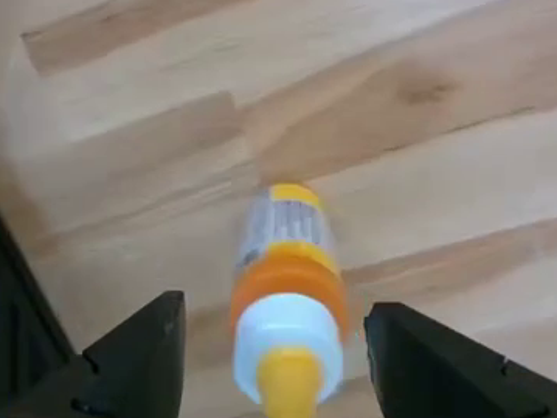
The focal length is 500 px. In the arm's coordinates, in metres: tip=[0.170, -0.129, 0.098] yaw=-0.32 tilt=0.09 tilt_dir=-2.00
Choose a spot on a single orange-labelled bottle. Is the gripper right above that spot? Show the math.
Single orange-labelled bottle: at (286, 277)
Going straight down, the gripper lands at: (277, 282)
Gap right in the image ≈ 0.003 m
Gap up in the image ≈ -0.001 m
Image right, in the arm's axes = (cos(yaw), sin(yaw)) = (cos(-0.32), sin(-0.32)) = (0.949, -0.315)
Image up, in the arm's axes = (-sin(yaw), cos(yaw)) = (0.315, 0.949)
Move = gap right · image right + gap up · image up = 0.003 · (0.949, -0.315) + (-0.001) · (0.315, 0.949) = (0.003, -0.002) m
New position = tip + move = (0.170, -0.129) + (0.003, -0.002) = (0.173, -0.131) m
Length of the move = √(0.003² + (-0.002)²) = 0.004 m
Lined up (within 0.02 m)? 0.004 < 0.02, so yes
